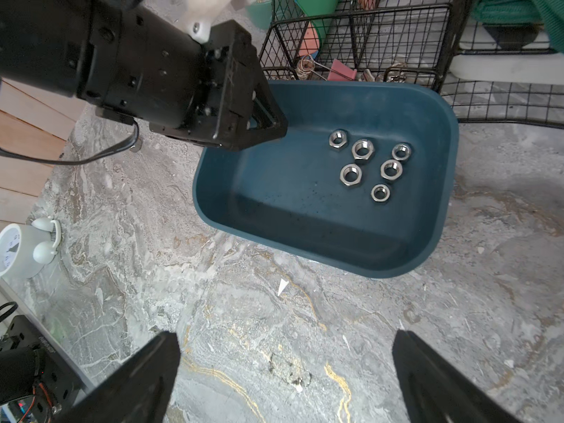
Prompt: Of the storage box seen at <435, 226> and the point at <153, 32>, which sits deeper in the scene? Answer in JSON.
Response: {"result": "storage box seen at <435, 226>"}

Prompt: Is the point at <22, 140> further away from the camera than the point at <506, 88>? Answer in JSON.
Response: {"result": true}

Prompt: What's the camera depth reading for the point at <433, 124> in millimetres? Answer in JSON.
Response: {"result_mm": 216}

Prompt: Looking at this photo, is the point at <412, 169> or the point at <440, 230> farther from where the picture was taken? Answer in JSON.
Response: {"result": "point at <412, 169>"}

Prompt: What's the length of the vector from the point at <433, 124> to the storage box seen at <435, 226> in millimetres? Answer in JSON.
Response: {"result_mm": 98}

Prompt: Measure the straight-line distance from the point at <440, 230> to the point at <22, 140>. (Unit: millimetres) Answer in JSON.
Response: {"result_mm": 745}

